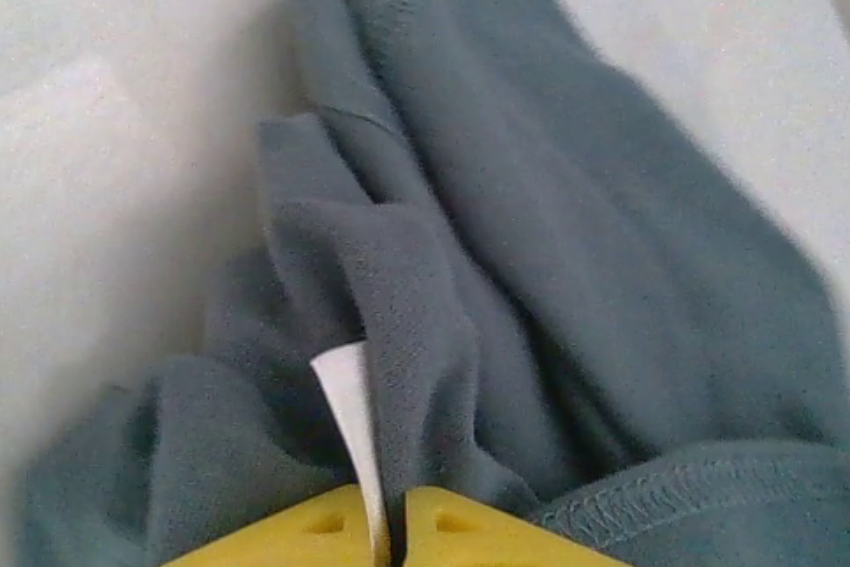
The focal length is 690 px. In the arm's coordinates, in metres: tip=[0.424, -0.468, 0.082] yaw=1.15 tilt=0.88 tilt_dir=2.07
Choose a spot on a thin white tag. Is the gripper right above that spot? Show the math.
Thin white tag: at (349, 407)
Going straight down, the gripper lands at: (227, 489)
Error right in the picture ≈ -0.010 m (measured in the arm's xy plane; from this camera angle, the point appears right of the landing spot)
Error up in the picture ≈ 0.015 m
Picture right, in the arm's axes = (cos(yaw), sin(yaw)) = (cos(1.15), sin(1.15)) = (0.408, 0.913)
Picture up, in the arm's axes = (-sin(yaw), cos(yaw)) = (-0.913, 0.408)
Move = error right × picture right + error up × picture up = -0.010 × (0.408, 0.913) + 0.015 × (-0.913, 0.408) = (-0.018, -0.003) m
Target = tip + move = (0.424, -0.468) + (-0.018, -0.003) = (0.406, -0.471) m
Distance to move = √((-0.018)² + (-0.003)²) = 0.018 m
Lined up (within 0.02 m)? 0.018 < 0.02, so yes
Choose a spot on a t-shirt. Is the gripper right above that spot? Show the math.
T-shirt: at (556, 247)
Going straight down, the gripper lands at: (227, 489)
Error right in the picture ≈ 0.070 m
Error up in the picture ≈ 0.053 m
Picture right, in the arm's axes = (cos(yaw), sin(yaw)) = (cos(1.15), sin(1.15)) = (0.408, 0.913)
Picture up, in the arm's axes = (-sin(yaw), cos(yaw)) = (-0.913, 0.408)
Move = error right × picture right + error up × picture up = 0.070 × (0.408, 0.913) + 0.053 × (-0.913, 0.408) = (-0.020, 0.086) m
Target = tip + move = (0.424, -0.468) + (-0.020, 0.086) = (0.404, -0.382) m
Distance to move = √((-0.020)² + 0.086²) = 0.088 m
Lined up (within 0.02 m)? 0.088 ≥ 0.02, so no
